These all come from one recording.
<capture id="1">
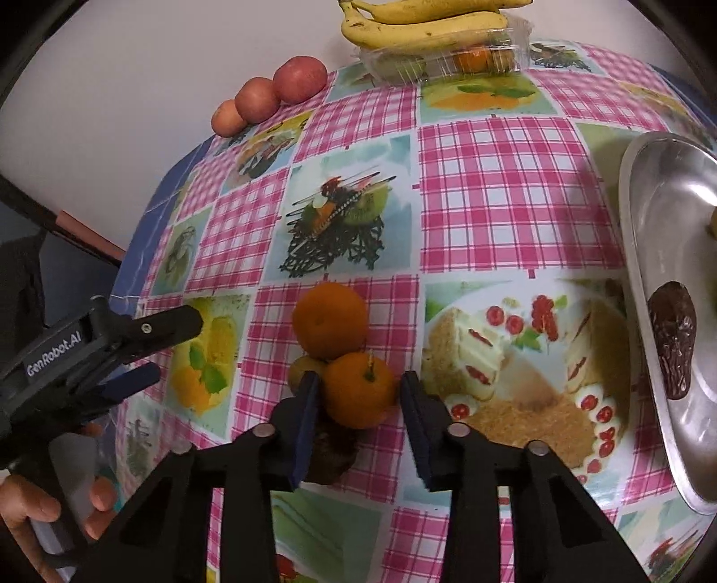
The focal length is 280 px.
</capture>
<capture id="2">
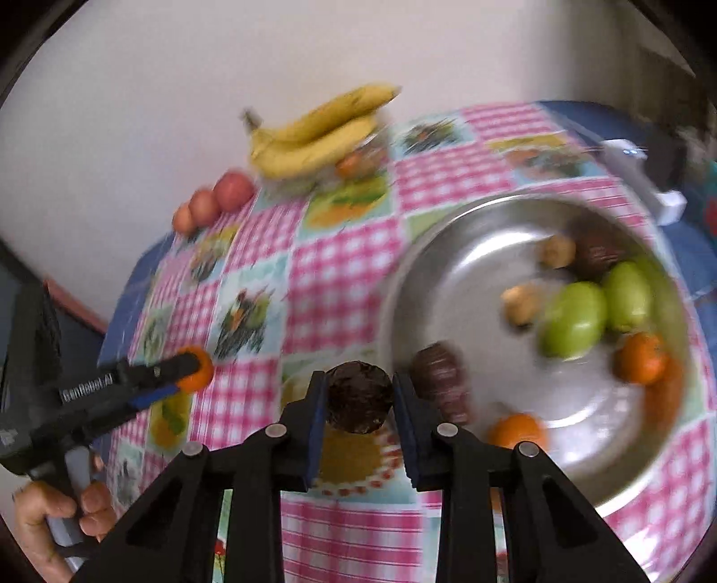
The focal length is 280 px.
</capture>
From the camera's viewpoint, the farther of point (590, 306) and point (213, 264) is point (213, 264).
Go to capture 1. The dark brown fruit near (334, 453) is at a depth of 4 inches.
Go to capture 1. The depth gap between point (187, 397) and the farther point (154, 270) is 5 inches.
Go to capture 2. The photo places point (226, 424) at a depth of 9 inches.
